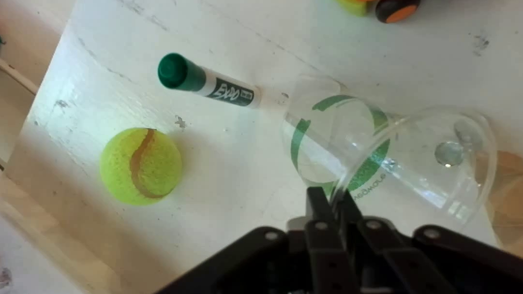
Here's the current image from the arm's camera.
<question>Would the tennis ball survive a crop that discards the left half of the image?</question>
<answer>no</answer>
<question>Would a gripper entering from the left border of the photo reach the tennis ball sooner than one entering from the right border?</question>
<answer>yes</answer>
